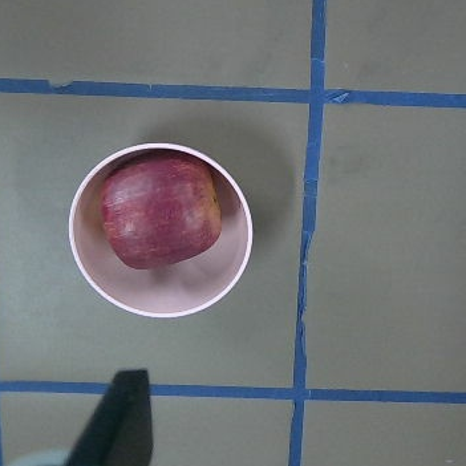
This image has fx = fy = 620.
Q1. Looking at this frame, should the TCP go left to align with the small pink bowl near (183, 288)?
A1. Yep

Q2. How far do the arm's fingertips sit from the dark red apple near (159, 199)?
A2. Roughly 25 cm

Q3. How far off is the small pink bowl near (183, 288) from whoever took this picture?
A3. Roughly 43 cm

